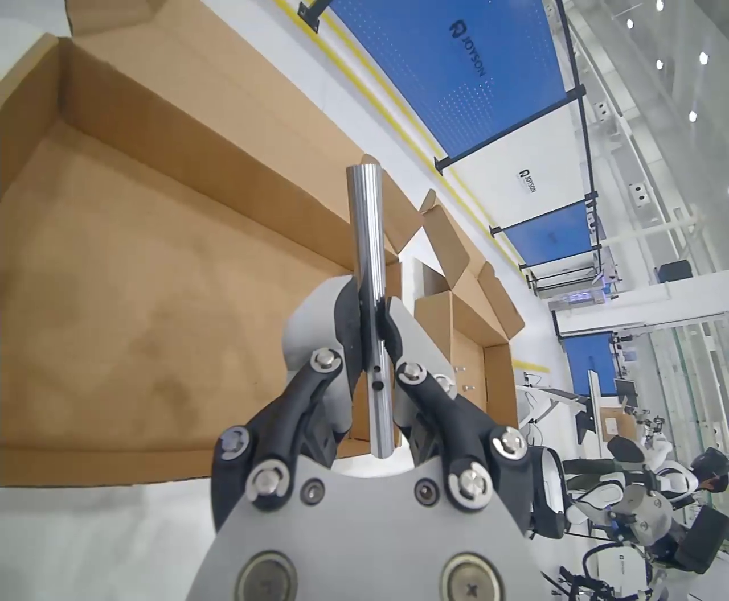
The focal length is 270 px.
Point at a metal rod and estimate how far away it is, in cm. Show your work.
Position in the image: (367, 227)
Endpoints: (363, 163), (386, 457)
Span in the image = √((386 - 363)² + (457 - 163)²) = 295 px
Physical span ≈ 14.3 cm
Depth = focal length × physical span / span in the image = 270 × 14.3 / 295 = 13.1 cm
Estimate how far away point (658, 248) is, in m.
4.017
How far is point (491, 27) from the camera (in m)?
1.390
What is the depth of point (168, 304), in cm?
20.6
